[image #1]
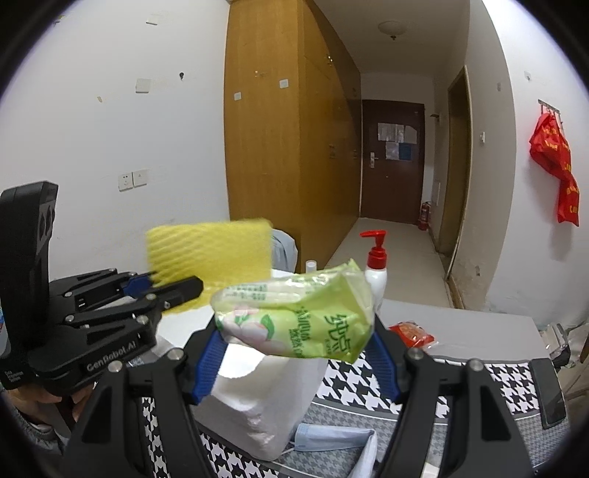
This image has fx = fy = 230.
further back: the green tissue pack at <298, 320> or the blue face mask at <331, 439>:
blue face mask
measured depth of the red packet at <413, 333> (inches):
13.1
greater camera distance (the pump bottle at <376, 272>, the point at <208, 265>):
pump bottle at <376, 272>
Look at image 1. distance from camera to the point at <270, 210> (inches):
59.7
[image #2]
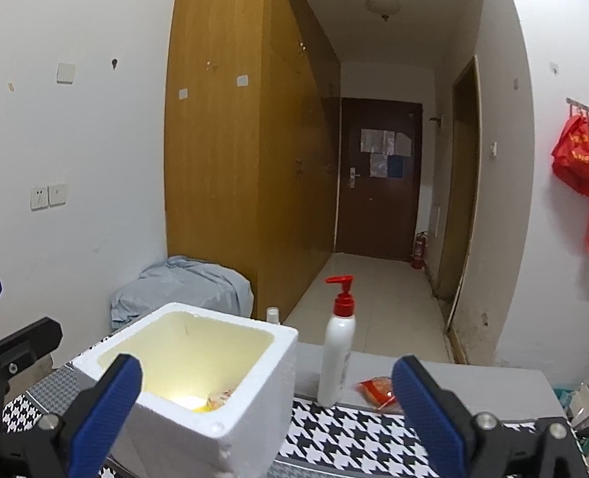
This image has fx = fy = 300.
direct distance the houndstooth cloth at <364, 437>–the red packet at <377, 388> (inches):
3.6
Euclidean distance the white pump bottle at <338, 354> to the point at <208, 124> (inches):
55.1
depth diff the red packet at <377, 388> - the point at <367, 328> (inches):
-66.5
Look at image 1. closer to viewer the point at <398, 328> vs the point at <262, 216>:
point at <398, 328>
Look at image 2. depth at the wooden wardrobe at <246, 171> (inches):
56.9
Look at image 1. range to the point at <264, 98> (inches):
47.3
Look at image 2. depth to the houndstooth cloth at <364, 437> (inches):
13.2
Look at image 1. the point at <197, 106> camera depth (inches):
44.3
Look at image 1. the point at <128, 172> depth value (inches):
33.5
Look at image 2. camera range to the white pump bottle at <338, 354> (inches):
14.8
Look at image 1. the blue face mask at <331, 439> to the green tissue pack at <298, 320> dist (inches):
8.0
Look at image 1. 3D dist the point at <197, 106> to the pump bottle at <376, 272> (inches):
57.3
